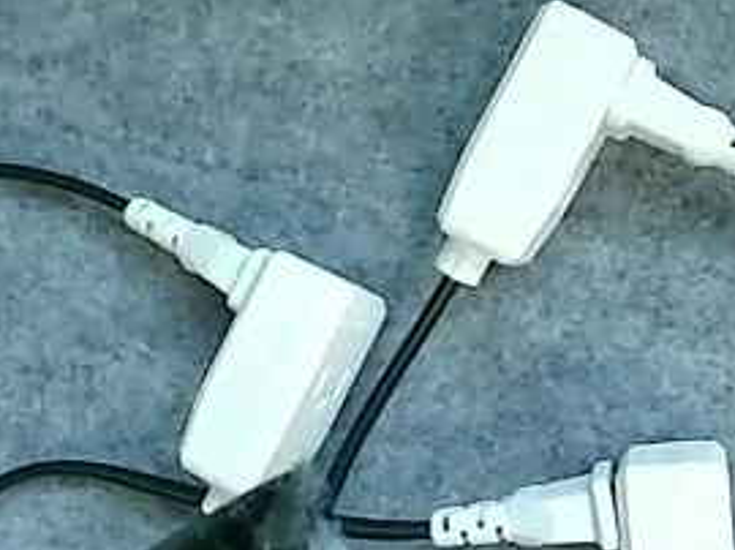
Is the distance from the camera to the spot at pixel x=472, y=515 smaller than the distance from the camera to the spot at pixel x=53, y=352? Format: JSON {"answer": true}
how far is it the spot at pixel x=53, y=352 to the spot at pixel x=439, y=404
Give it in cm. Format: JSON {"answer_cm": 9.2}
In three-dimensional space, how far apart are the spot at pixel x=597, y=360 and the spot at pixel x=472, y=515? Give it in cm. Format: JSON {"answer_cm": 4.3}
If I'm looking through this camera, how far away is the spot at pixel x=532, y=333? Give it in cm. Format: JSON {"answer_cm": 26.3}
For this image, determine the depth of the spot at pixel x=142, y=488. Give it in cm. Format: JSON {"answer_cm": 27.5}
